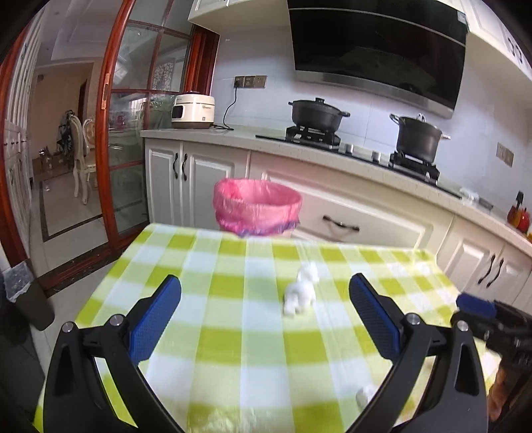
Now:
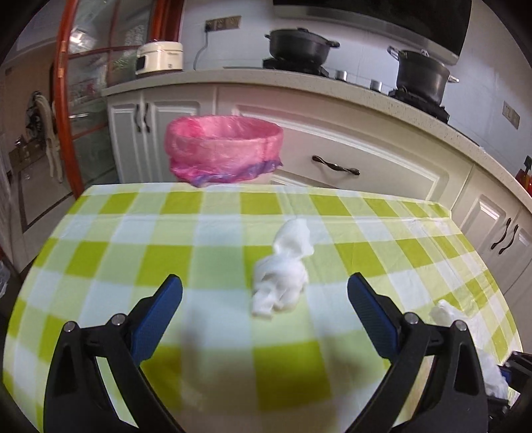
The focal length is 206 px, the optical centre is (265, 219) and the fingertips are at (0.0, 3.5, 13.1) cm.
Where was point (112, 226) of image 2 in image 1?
[181, 257]
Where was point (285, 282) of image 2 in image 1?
[302, 294]
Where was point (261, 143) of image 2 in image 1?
[287, 209]
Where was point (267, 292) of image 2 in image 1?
[292, 300]
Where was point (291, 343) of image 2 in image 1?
[305, 330]
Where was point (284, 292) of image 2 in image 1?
[302, 300]
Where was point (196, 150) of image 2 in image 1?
[241, 211]
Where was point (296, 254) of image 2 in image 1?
[309, 281]
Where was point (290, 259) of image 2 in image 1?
[306, 283]
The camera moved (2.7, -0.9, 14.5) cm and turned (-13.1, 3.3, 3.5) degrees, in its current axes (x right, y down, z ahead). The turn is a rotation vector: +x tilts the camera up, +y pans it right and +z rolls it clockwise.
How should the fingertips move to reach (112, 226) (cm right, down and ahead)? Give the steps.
Same point in image 1: (181, 257)
Lens distortion: too large to triangulate
Estimated depth ~ 22.4 cm
Right of the camera ~ -20.9 cm
Down from the camera ~ 0.9 cm
Offset = (right, down, depth) - fingertips = (-20.9, 0.9, 22.4) - (0.0, 3.5, 13.1) = (-20.9, -2.6, 9.3) cm
Between the fingers? no
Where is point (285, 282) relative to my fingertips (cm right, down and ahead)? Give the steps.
Same point in image 1: (302, 294)
Lens distortion: too large to triangulate
Estimated depth ~ 14.9 cm
Right of the camera ~ 1.5 cm
Down from the camera ~ 4.8 cm
Offset = (right, down, depth) - fingertips = (1.5, 4.8, 14.9) - (0.0, 3.5, 13.1) = (1.5, 1.3, 1.8) cm
Between the fingers? maybe
